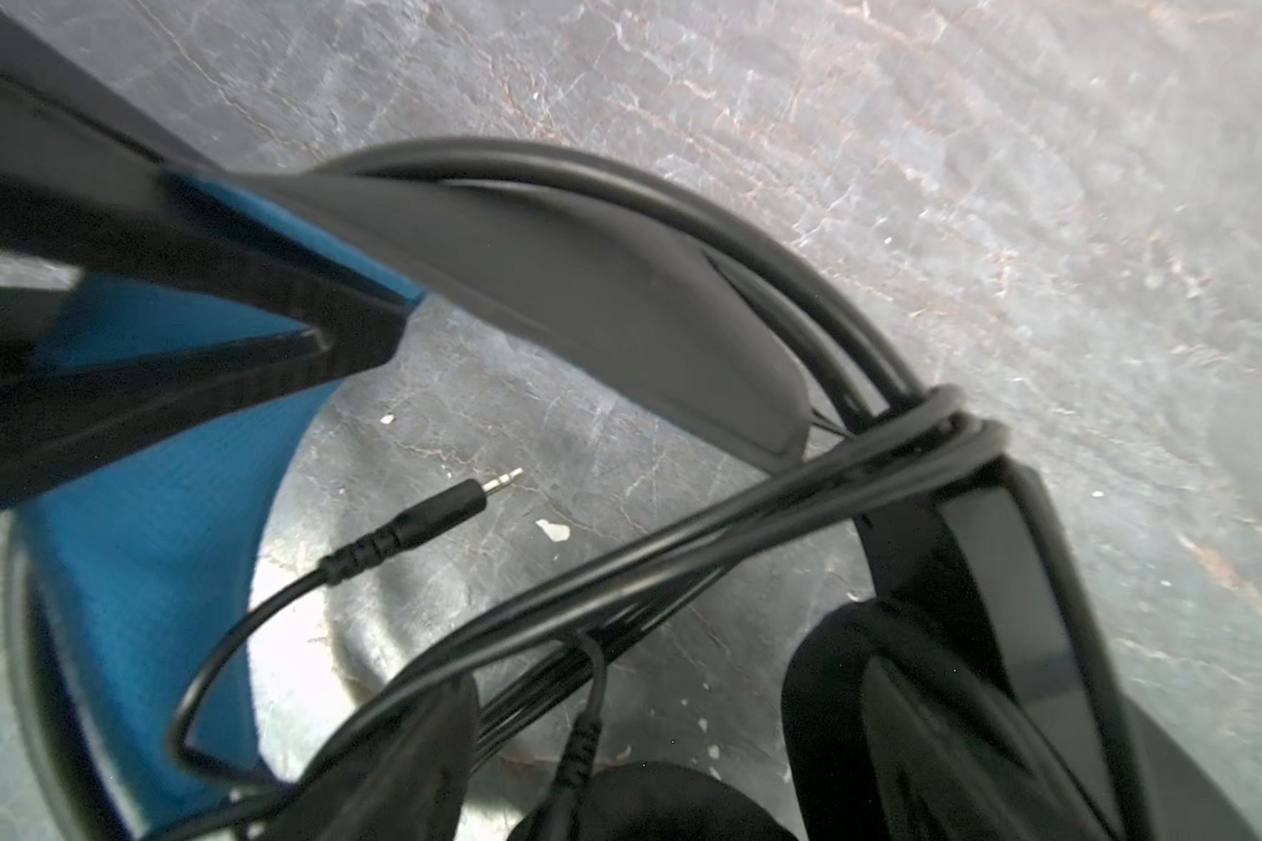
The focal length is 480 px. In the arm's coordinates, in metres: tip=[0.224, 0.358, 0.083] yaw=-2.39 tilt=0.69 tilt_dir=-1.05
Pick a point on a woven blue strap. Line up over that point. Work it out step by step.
Woven blue strap: at (148, 577)
Spot straight below the gripper: (625, 612)
Error right in the picture ~ -0.097 m
Error up in the picture ~ 0.019 m
Picture right, in the arm's axes = (cos(yaw), sin(yaw)) = (cos(-2.39), sin(-2.39)) = (-0.731, -0.683)
Picture up, in the arm's axes = (-sin(yaw), cos(yaw)) = (0.683, -0.731)
Move = error right * picture right + error up * picture up = -0.097 * (-0.731, -0.683) + 0.019 * (0.683, -0.731) = (0.084, 0.052) m
Target = tip + move = (0.224, 0.358) + (0.084, 0.052) = (0.308, 0.410) m
Length of the move = sqrt(0.084**2 + 0.052**2) = 0.099 m
Already lined up (within 0.02 m)? 0.099 >= 0.02, so no
